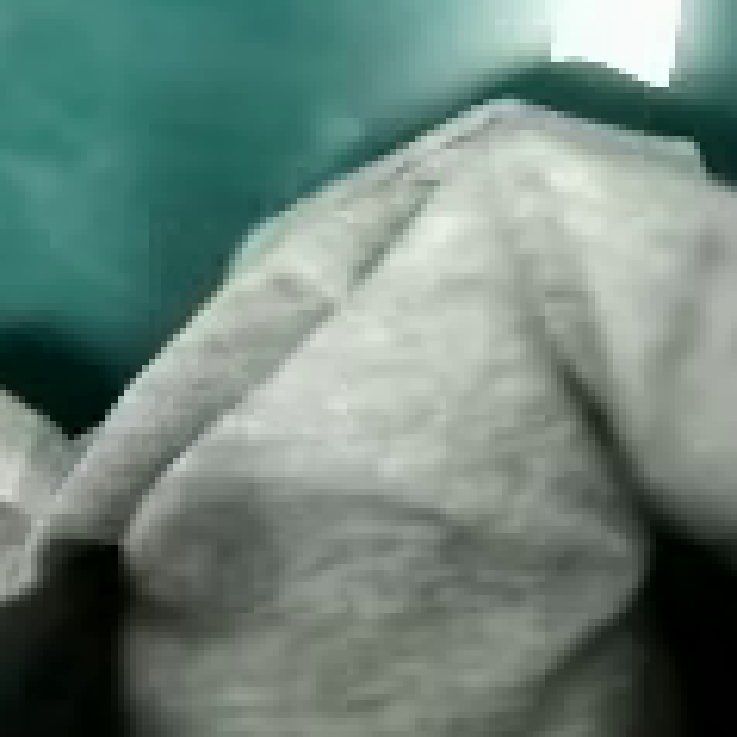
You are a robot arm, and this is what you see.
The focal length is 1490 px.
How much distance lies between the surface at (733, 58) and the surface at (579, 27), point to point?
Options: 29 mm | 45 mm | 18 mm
18 mm
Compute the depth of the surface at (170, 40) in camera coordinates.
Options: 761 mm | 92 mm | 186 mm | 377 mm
186 mm
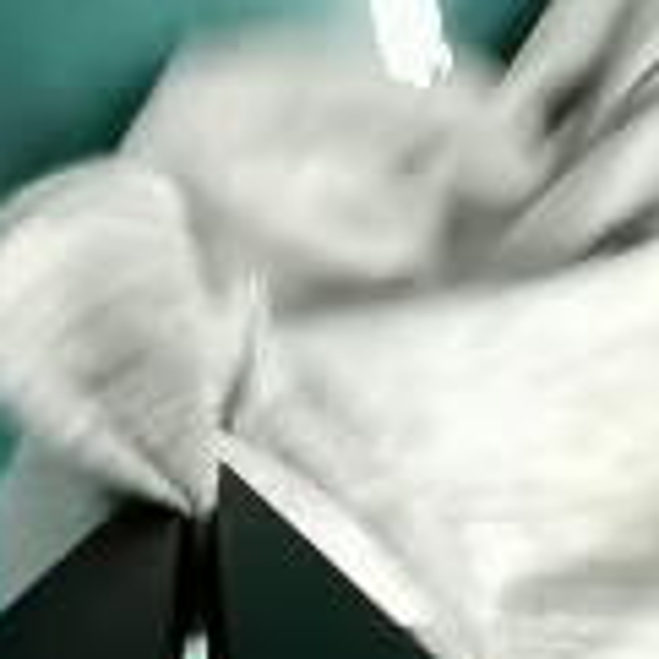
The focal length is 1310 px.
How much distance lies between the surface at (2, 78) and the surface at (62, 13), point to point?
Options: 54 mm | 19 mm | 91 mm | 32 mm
19 mm
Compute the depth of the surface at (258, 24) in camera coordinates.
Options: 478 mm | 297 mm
297 mm
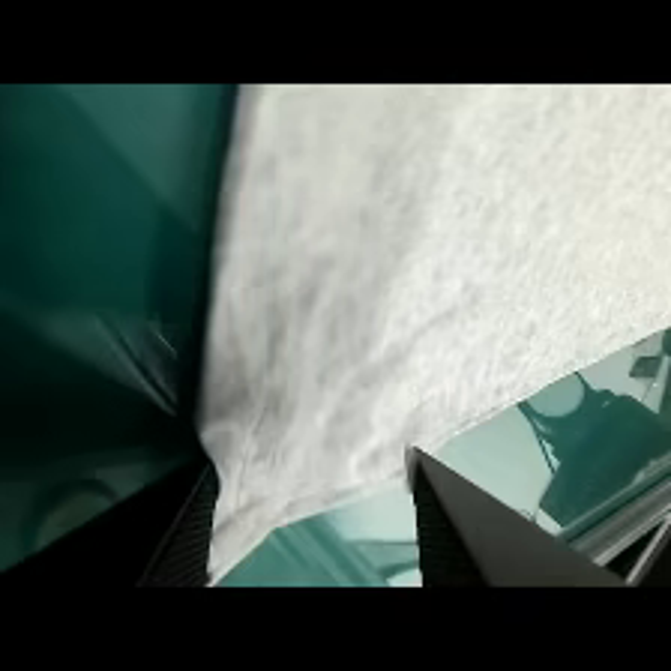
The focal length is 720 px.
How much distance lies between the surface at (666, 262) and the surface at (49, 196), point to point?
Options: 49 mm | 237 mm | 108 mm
237 mm
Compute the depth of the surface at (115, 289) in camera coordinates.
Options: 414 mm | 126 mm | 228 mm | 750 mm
126 mm
